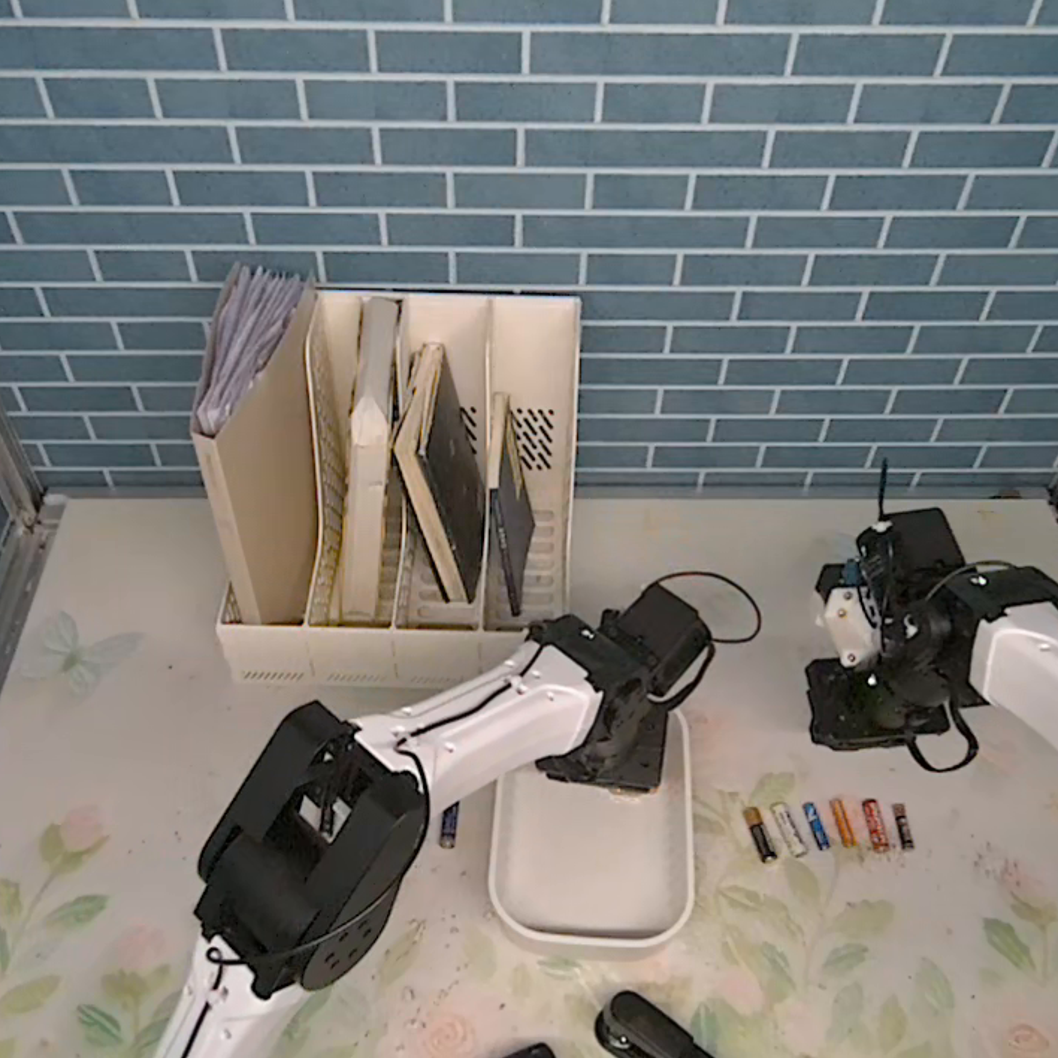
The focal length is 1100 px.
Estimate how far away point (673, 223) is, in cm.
101.2
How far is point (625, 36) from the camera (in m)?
0.882
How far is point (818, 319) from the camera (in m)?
1.090
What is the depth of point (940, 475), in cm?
126.4
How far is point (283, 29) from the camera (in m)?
0.879
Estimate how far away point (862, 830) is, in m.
0.973
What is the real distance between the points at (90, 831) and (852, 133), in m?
0.903
